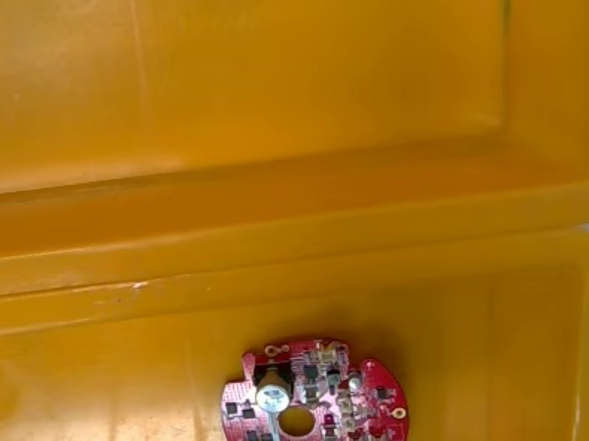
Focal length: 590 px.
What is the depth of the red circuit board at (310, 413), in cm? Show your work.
True size ~ 8.9 cm
Edges: (224, 426), (404, 400)
Size in pixels = sqrt((404 - 224)**2 + (426 - 400)**2) = 182 px
Depth = focal length * true size / size in pixels = 590 * 8.9 / 182 = 28.9 cm
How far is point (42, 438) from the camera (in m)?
0.30
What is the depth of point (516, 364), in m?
0.27
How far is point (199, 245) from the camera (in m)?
0.20
